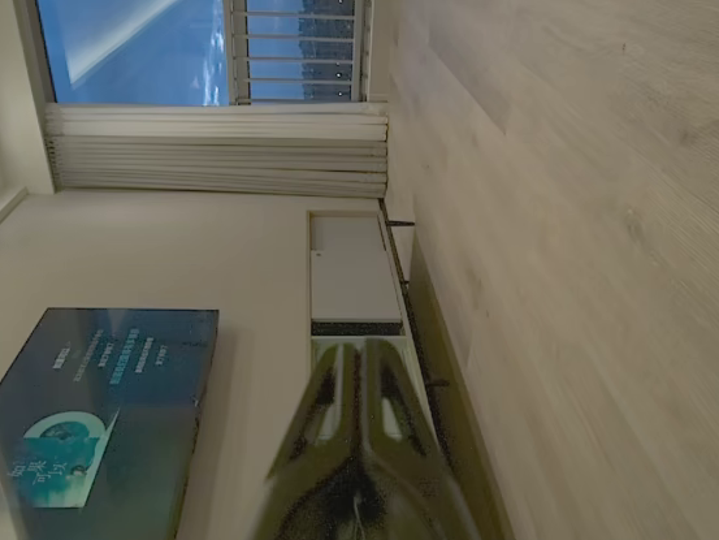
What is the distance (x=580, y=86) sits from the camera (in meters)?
1.22

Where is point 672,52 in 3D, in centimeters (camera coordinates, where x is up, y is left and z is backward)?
(30.7, -44.4, -91.1)

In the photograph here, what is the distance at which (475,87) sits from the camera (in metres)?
2.01

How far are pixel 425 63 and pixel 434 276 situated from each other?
0.97 m

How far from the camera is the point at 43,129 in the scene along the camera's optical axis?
3.99 metres

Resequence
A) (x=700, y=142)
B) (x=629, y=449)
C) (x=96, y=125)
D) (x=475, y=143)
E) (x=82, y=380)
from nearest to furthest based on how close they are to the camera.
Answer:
(x=700, y=142), (x=629, y=449), (x=475, y=143), (x=82, y=380), (x=96, y=125)

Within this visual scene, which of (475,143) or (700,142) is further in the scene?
(475,143)

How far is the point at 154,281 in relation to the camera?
10.227ft

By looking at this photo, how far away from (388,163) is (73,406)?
2357 millimetres

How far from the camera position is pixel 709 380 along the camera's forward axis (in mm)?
838

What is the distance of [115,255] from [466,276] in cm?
204.6

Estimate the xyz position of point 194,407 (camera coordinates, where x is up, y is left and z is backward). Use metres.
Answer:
(-0.477, 0.566, -2.232)

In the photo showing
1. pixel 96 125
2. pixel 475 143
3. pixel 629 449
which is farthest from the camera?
pixel 96 125

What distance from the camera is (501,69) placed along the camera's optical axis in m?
1.73

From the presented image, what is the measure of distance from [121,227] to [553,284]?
9.432 ft

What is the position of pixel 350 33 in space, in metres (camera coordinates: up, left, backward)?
(1.500, 0.056, -4.085)

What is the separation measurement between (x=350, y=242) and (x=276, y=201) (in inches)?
53.37

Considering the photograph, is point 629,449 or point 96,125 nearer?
point 629,449

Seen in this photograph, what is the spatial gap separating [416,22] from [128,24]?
6.917 feet

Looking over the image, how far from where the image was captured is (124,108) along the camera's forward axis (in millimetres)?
4036

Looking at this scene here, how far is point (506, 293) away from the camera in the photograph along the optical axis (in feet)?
5.53

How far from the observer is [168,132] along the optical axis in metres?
3.95

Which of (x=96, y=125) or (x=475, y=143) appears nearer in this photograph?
(x=475, y=143)
